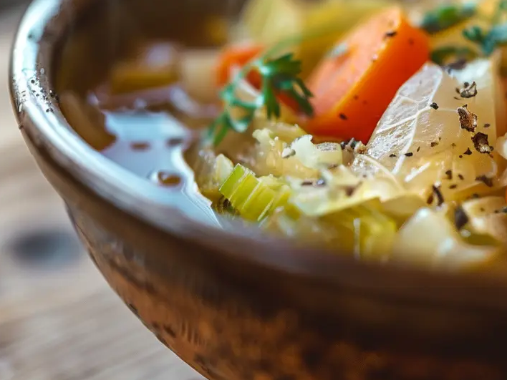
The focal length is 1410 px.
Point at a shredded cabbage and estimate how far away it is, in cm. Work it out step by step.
Pixel: (440, 130)
Opposite edges: (407, 188), (483, 59)
Apparent span = sqrt((483 - 407)^2 + (188 - 59)^2) = 150 px
True span: about 2.3 cm
Depth = focal length * true span / apparent span = 1410 * 2.3 / 150 = 21.6 cm
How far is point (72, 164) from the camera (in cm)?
18.5
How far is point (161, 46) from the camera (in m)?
0.28
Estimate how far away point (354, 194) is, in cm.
20.1
